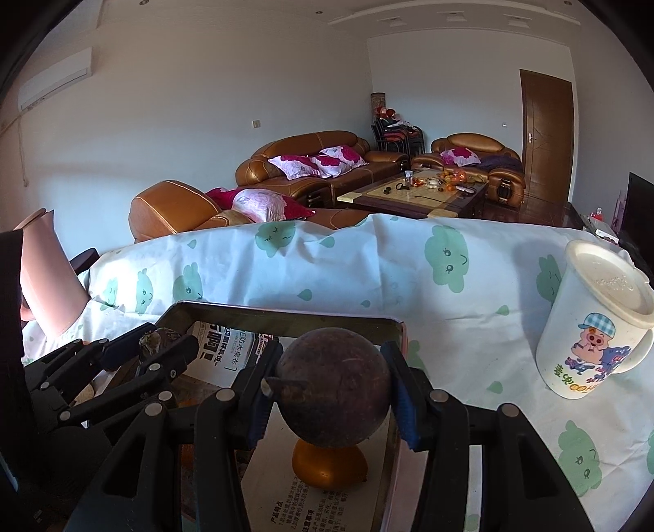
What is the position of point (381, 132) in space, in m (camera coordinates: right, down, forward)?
(0.828, -2.389, 3.462)

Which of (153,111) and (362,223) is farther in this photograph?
(153,111)

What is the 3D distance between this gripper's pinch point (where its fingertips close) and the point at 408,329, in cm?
10.2

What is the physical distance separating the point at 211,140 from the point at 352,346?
8.860ft

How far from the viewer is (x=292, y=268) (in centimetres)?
23.2

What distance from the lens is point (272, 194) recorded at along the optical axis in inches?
53.14

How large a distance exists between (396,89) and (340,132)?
1603 millimetres

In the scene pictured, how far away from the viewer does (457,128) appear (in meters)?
3.071

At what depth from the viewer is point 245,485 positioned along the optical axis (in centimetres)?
10.8

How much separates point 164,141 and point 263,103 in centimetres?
123.1

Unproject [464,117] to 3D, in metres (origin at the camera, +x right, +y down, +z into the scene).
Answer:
(2.111, -2.581, 2.891)

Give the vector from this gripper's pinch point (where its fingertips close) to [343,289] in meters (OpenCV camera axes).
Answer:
(0.011, -0.029, 0.096)

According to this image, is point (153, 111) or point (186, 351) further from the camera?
point (153, 111)

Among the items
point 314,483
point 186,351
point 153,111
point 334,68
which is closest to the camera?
point 314,483

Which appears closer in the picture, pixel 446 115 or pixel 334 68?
pixel 334 68

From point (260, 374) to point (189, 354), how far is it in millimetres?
86

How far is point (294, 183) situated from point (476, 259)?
200.6cm

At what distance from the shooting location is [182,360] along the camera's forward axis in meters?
0.127

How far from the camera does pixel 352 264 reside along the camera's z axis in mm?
225

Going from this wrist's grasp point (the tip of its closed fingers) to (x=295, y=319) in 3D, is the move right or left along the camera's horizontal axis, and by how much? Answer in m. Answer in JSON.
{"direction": "left", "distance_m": 0.026}

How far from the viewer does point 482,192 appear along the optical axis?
5.482 feet

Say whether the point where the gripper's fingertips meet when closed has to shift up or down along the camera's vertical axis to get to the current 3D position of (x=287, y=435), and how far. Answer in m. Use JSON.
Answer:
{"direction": "down", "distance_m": 0.063}

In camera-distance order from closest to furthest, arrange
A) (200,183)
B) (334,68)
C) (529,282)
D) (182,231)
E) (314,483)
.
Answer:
(314,483) < (529,282) < (182,231) < (200,183) < (334,68)

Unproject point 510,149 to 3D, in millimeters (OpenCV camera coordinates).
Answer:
(2577, -1883, 2524)

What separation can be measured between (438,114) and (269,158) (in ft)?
9.468

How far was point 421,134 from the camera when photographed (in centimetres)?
342.1

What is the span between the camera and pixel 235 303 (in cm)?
25.0
